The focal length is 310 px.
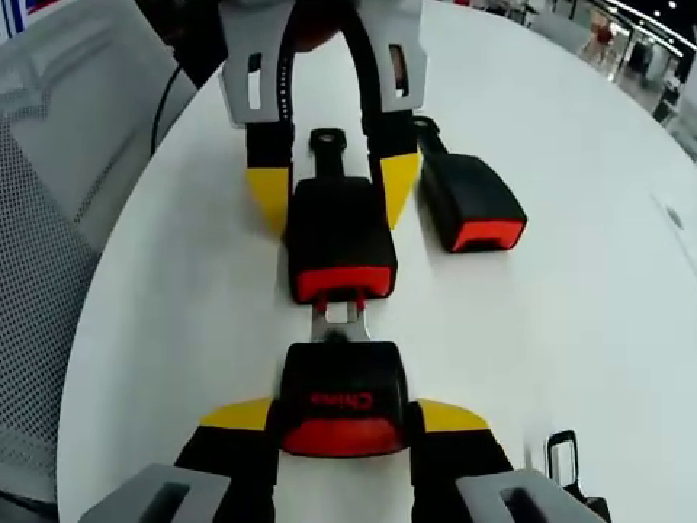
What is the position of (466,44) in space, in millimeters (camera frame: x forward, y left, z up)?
(502, -260, 459)

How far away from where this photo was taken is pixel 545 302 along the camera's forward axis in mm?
163

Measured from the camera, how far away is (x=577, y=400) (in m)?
0.126

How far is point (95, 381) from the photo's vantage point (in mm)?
119

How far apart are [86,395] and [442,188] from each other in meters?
0.246

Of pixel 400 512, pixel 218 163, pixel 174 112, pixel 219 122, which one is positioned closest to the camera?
pixel 400 512

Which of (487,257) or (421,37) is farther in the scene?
(421,37)

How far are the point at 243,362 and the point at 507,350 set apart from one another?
136 mm

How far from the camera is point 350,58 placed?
374 mm

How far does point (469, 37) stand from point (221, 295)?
30.85 inches

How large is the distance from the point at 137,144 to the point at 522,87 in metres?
0.538

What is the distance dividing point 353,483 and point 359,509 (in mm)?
13

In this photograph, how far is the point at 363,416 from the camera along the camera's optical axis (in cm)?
9.8

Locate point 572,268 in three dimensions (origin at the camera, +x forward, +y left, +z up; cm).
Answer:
(17.8, -16.1, -0.6)

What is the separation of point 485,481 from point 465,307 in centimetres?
11.5

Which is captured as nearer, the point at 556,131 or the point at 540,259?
the point at 540,259

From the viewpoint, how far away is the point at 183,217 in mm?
189

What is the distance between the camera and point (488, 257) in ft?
0.591

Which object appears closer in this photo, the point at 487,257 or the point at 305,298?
the point at 305,298

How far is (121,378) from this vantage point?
0.405ft

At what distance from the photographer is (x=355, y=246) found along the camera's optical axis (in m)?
0.144

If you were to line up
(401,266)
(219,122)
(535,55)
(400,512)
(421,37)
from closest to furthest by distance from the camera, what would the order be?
(400,512)
(401,266)
(219,122)
(421,37)
(535,55)

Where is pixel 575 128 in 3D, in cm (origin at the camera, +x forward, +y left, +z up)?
(31.6, -32.3, 18.3)
